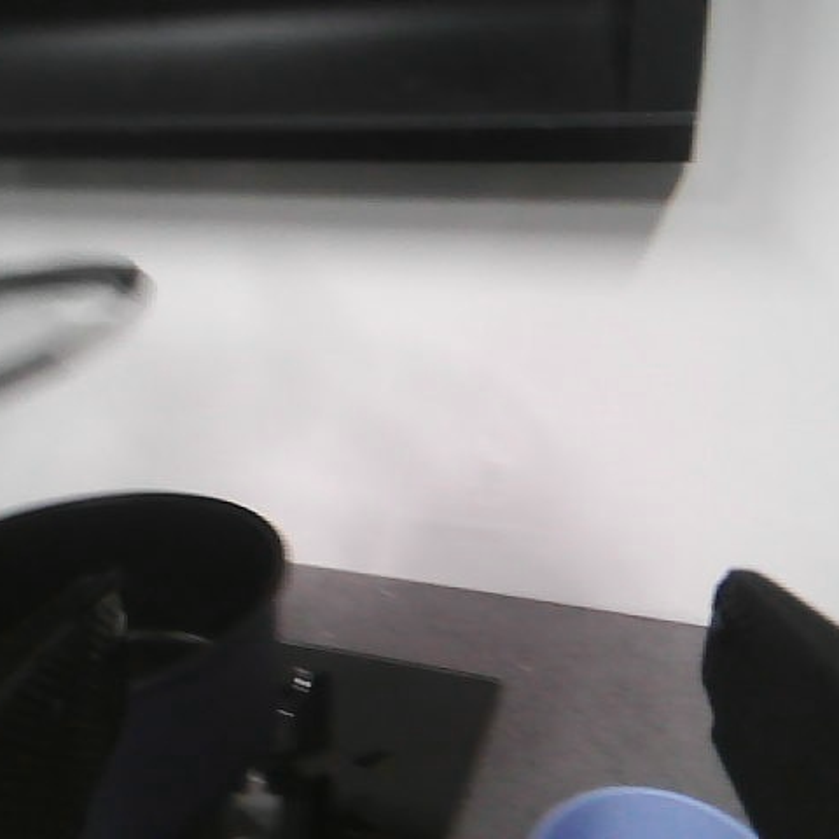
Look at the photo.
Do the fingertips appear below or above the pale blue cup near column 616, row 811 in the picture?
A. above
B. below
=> A. above
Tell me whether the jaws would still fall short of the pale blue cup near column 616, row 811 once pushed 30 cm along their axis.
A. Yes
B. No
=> B. No
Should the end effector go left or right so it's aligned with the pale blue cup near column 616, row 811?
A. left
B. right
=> B. right
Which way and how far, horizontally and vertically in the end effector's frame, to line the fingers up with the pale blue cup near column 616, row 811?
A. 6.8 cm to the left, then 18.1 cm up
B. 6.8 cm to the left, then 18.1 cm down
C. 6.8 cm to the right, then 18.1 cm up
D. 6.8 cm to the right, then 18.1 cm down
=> D. 6.8 cm to the right, then 18.1 cm down
